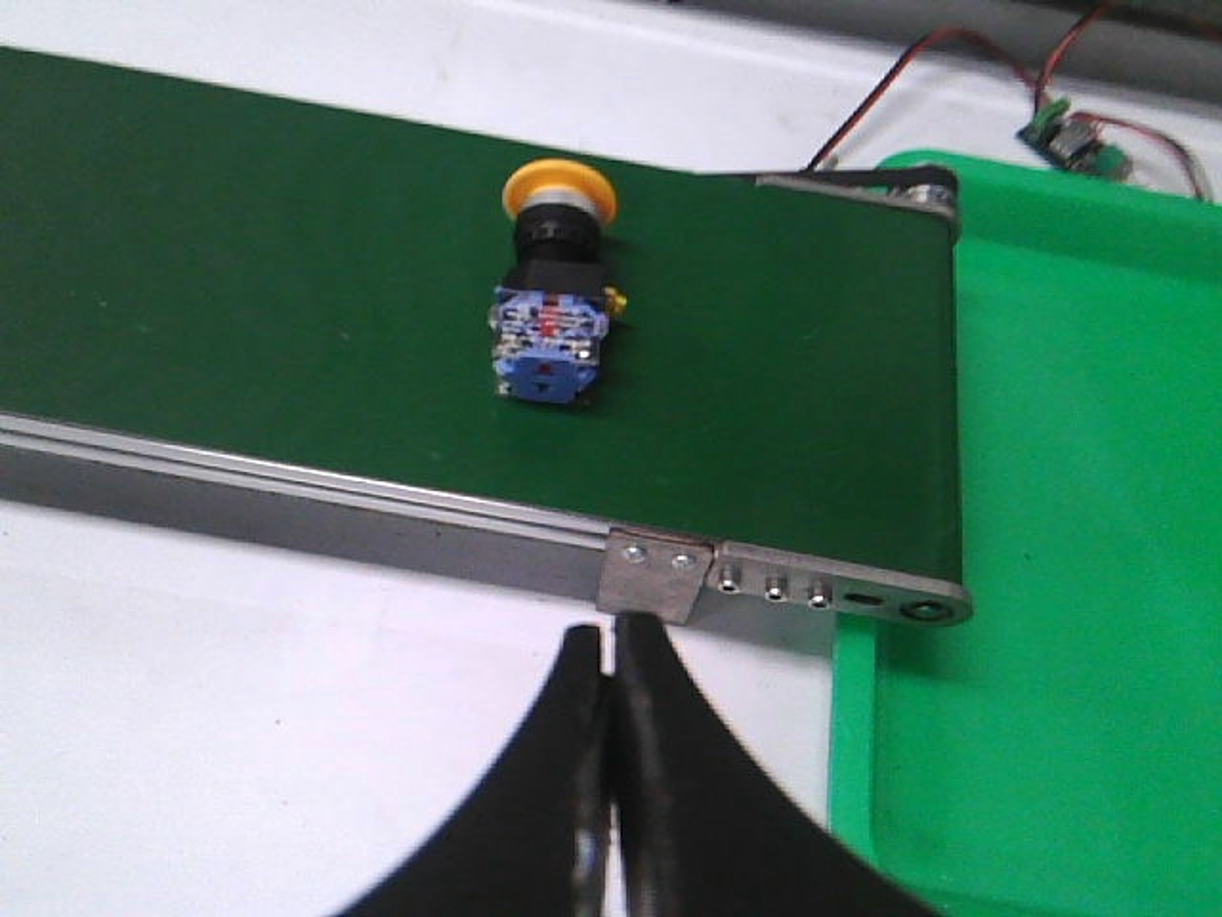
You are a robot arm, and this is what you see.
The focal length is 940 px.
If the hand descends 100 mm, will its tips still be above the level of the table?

yes

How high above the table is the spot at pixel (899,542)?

68 mm

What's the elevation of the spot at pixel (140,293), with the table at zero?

70 mm

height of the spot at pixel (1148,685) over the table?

0 mm

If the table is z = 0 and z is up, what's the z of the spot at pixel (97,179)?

71 mm

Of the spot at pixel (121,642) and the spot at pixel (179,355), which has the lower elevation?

the spot at pixel (121,642)

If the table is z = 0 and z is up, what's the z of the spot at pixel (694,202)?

69 mm

